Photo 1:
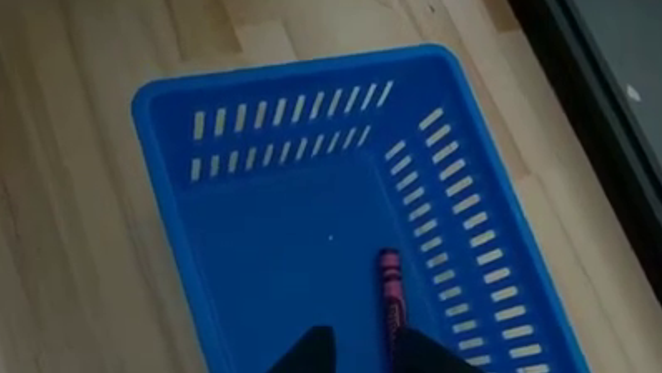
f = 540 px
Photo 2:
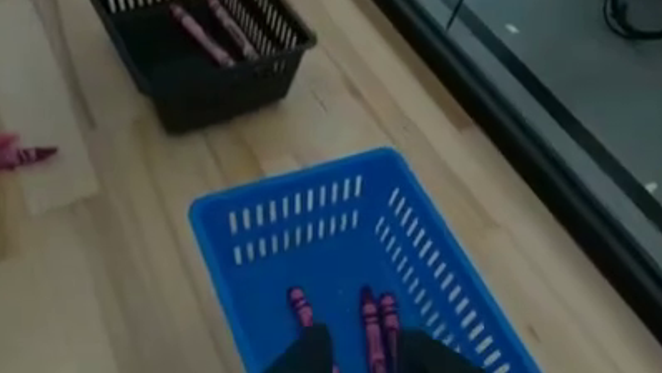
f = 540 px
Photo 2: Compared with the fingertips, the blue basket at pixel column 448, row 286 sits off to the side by 2.1 inches to the right.
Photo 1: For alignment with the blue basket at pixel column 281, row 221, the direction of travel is left.
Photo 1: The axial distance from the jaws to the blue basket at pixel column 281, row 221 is 4.4 inches.
